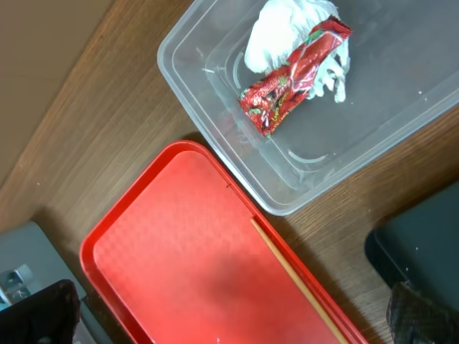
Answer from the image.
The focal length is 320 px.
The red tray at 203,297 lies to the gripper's left.
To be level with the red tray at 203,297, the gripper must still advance 10.1 inches.
